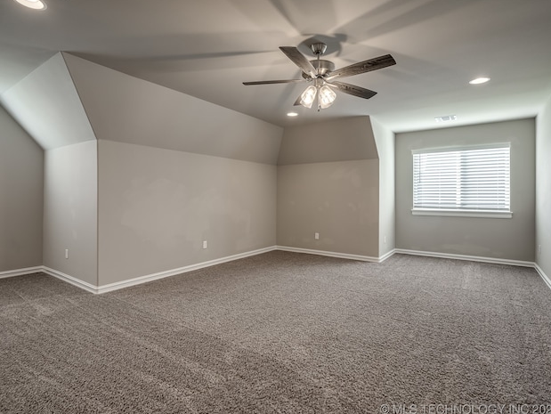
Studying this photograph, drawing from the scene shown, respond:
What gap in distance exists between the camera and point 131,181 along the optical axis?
4.08 m

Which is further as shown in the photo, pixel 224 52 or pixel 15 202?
pixel 15 202

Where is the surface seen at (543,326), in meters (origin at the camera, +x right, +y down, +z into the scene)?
(2.46, 1.10, 2.78)

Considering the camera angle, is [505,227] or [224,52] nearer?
[224,52]

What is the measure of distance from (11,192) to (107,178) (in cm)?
194

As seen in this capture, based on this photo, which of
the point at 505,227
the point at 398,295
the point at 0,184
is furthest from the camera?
the point at 505,227

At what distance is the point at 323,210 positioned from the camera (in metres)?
6.15

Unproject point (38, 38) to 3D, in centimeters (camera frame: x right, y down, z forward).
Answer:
(-202, -144, 263)

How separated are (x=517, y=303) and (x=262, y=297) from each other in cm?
286

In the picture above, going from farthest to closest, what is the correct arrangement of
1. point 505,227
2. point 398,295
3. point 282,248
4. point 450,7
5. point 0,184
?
point 282,248, point 505,227, point 0,184, point 398,295, point 450,7

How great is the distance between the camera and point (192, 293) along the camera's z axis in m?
3.73

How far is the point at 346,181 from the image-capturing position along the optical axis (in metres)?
5.86

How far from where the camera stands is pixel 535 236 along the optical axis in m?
5.06

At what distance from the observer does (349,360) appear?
2.22m

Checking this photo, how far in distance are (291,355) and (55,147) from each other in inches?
176

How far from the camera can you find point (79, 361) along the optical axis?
221 centimetres

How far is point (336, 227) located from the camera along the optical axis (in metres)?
5.99

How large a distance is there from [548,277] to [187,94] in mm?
5396

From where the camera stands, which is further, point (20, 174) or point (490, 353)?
point (20, 174)

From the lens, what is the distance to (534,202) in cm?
507

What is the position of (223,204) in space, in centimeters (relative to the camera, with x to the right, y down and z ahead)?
(-93, -5, 550)

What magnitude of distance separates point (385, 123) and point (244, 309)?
13.6 feet

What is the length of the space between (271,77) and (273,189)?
351 centimetres
